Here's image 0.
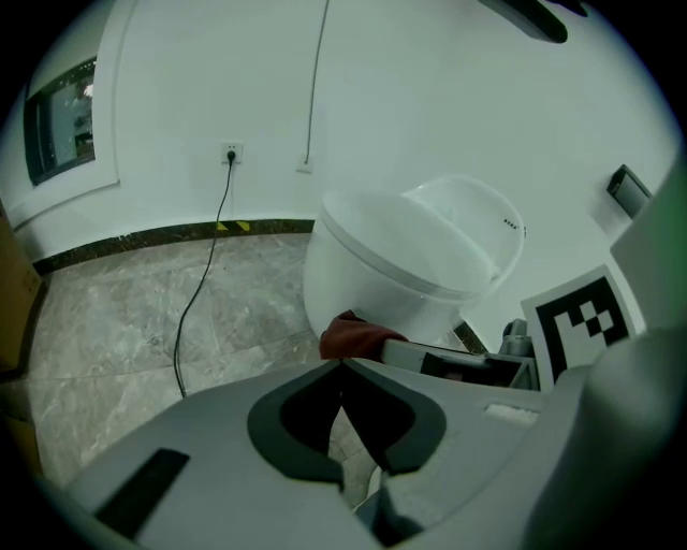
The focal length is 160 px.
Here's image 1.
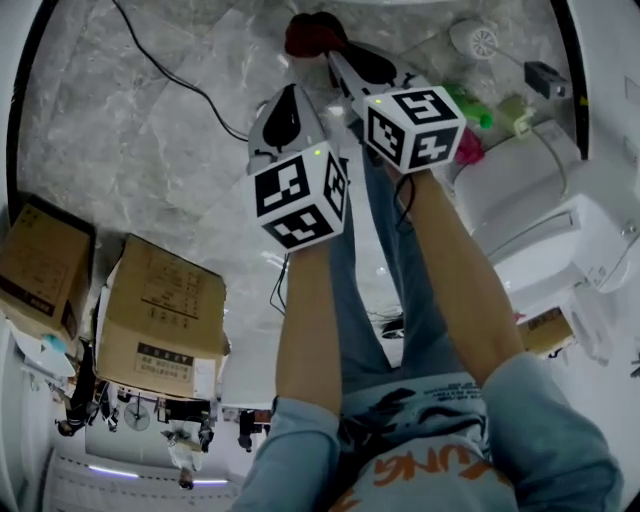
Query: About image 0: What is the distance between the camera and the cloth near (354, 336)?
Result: 173 mm.
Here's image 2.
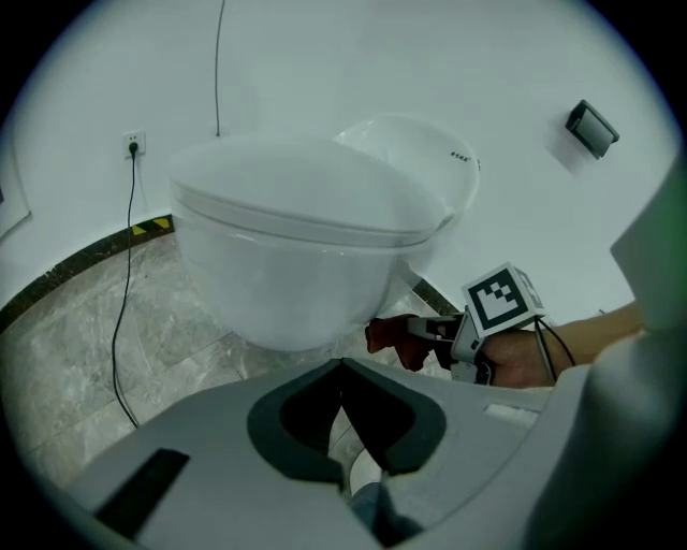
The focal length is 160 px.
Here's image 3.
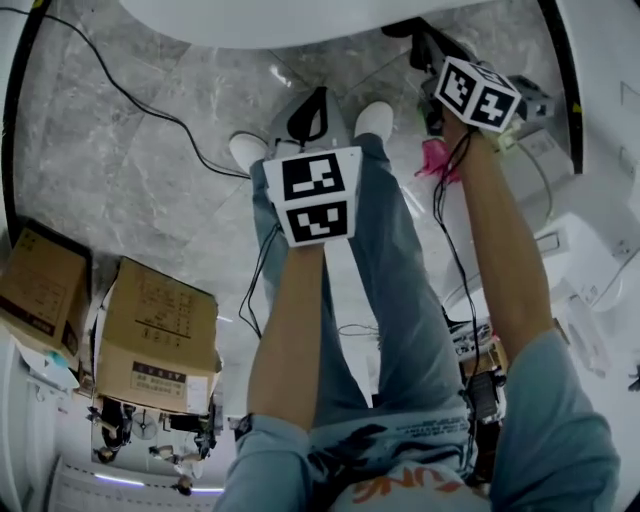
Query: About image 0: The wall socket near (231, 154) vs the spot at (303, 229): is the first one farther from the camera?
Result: No.
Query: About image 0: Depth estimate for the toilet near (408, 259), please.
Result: 208 mm.
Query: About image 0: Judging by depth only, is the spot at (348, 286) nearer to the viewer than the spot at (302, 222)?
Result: Yes.
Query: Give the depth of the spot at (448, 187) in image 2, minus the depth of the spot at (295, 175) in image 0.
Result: -412 mm.
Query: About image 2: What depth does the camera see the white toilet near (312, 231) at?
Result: 109 mm.
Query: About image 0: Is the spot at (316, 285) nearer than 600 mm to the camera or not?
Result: Yes.
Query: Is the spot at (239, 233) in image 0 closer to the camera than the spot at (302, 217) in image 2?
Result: No.
